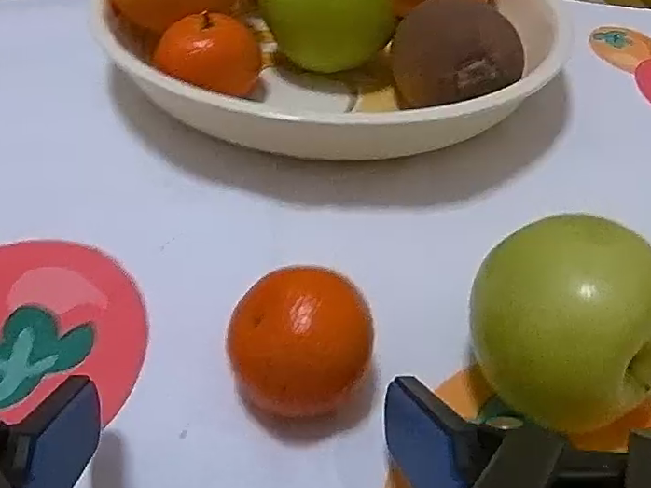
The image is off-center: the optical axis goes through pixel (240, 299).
[request] In millimetres, what is the displacement from the camera's optical center to the green apple? Use the axes x right, y down, z forward.
[reply] (75, 21, 139)
[request] Taking the camera as the origin, where is the small mandarin? Express it as x, y, z in millimetres along x right, y down, z forward.
[reply] (14, 26, 156)
